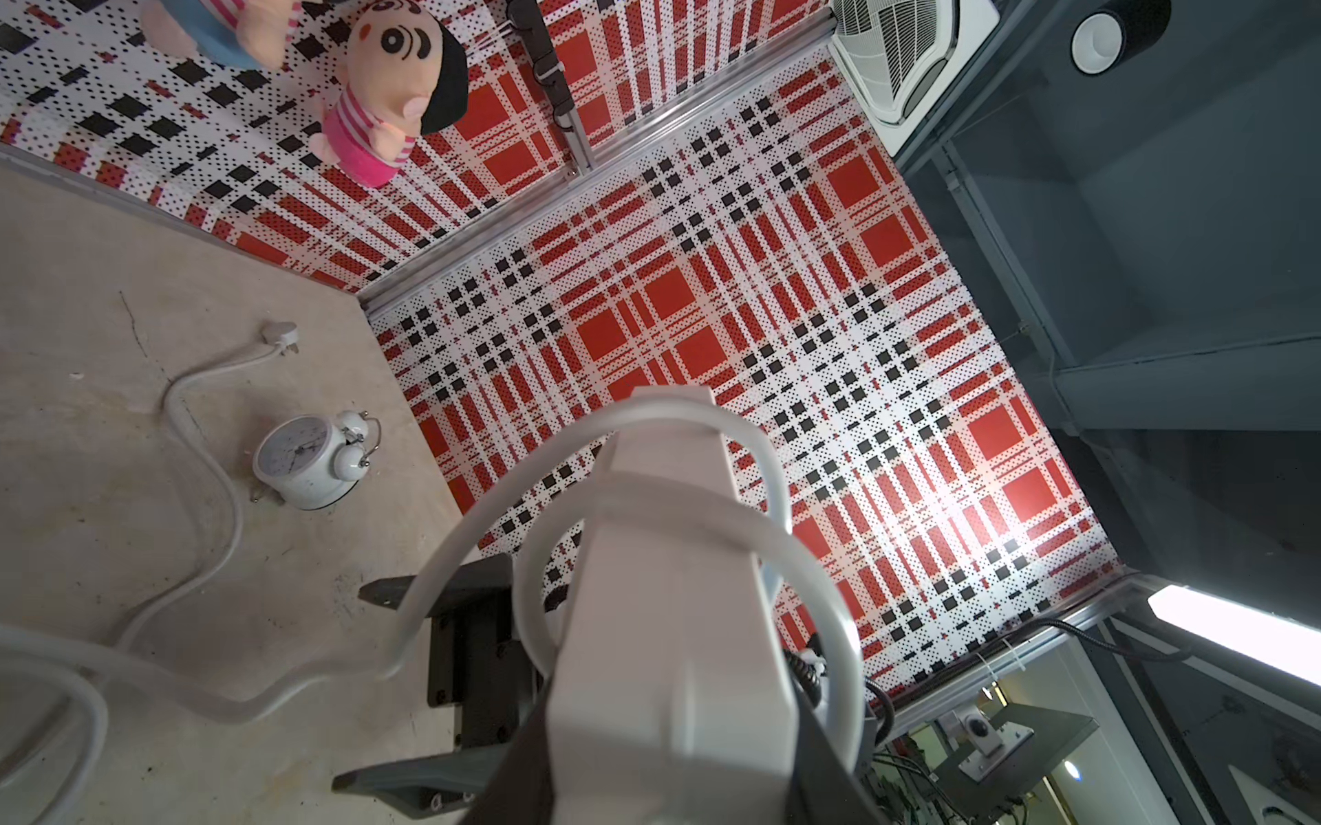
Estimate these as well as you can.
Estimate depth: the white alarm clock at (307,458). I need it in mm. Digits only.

449

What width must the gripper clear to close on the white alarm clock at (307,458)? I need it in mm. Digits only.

94

